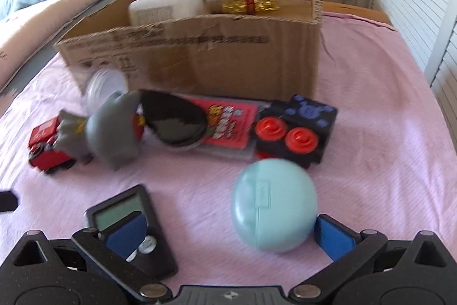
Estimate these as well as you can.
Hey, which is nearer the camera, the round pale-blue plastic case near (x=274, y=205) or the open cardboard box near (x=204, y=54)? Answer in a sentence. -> Of the open cardboard box near (x=204, y=54) and the round pale-blue plastic case near (x=274, y=205), the one nearer the lens is the round pale-blue plastic case.
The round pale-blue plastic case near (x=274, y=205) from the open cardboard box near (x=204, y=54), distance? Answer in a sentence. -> The actual distance between the round pale-blue plastic case near (x=274, y=205) and the open cardboard box near (x=204, y=54) is close to 125 mm.
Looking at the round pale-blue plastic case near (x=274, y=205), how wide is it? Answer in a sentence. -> The round pale-blue plastic case near (x=274, y=205) has a width of 49 mm.
